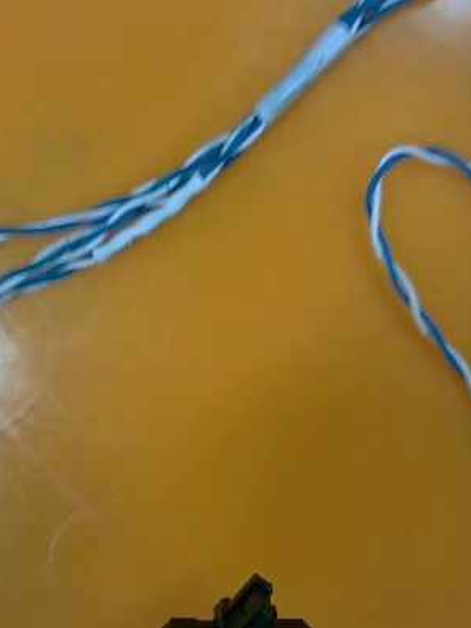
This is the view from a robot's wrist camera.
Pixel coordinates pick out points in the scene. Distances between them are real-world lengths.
> What's the distance between the spot at <441, 351> and the spot at <55, 188>?
7.4cm.
> distance from camera to the spot at <314, 491>?
11.7cm.
> The spot at <420, 511> and the spot at <329, 476>: distance?
1.9cm.
